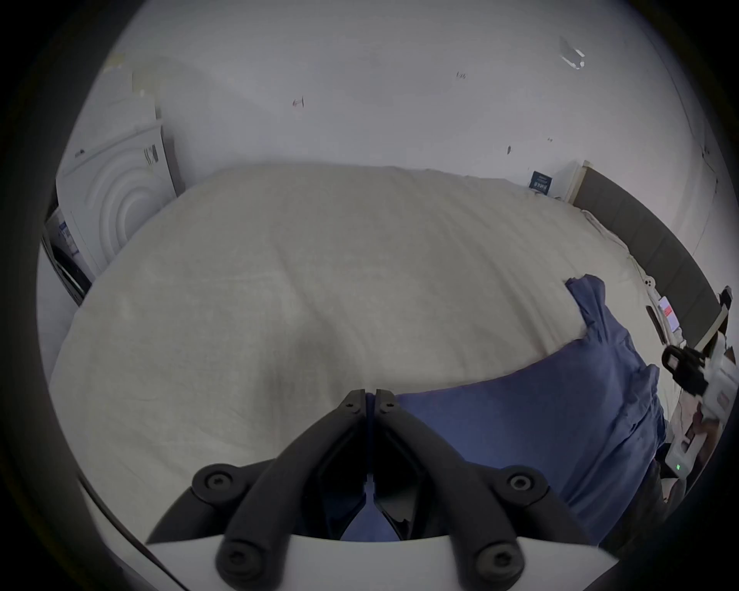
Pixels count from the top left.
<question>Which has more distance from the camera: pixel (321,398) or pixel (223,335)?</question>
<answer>Pixel (223,335).</answer>
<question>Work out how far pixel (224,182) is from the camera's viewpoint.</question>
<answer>58cm.</answer>
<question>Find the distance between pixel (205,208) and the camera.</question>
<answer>43cm.</answer>
